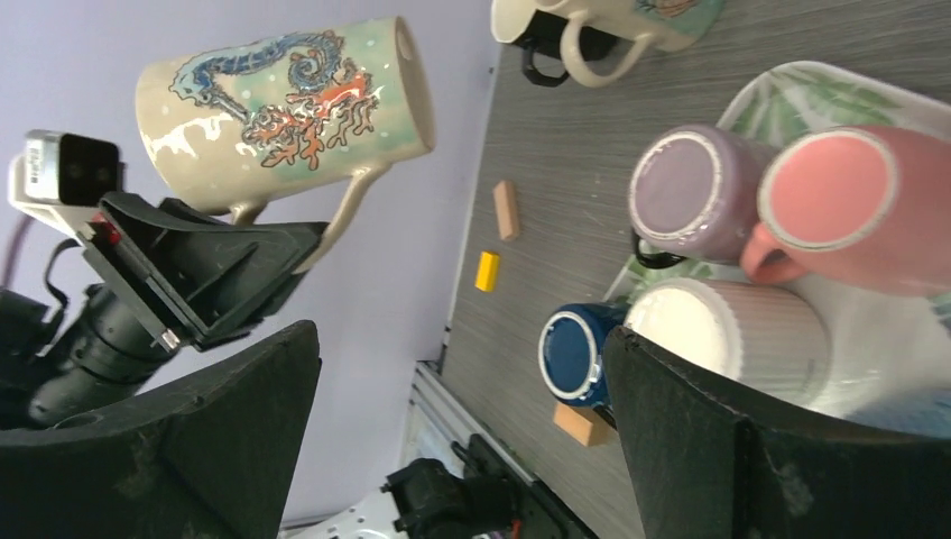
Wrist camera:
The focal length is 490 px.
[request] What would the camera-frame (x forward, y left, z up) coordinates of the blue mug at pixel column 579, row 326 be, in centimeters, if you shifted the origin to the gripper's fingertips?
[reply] (23.0, -8.9, -2.2)
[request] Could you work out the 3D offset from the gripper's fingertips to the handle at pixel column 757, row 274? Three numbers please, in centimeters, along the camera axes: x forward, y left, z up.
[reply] (14.0, -17.6, 1.9)
